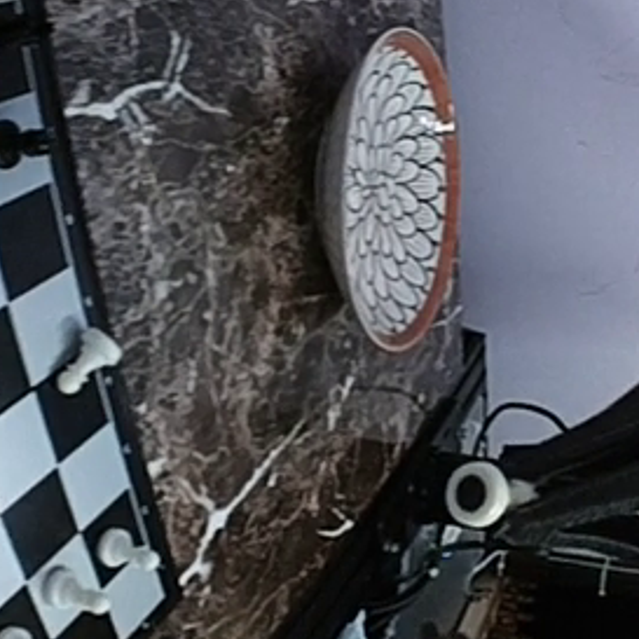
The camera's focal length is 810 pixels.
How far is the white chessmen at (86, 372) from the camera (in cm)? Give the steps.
Actual size ≈ 2.3 cm
Opposite edges: (74, 392), (107, 338)
Apparent size = √((107 − 74)² + (392 − 338)²) = 63 px
Distance = focal length × actual size ÷ apparent size = 810 × 2.3 ÷ 63 = 29.6 cm
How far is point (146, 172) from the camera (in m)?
0.338
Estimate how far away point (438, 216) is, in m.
0.593
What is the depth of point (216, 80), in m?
0.379
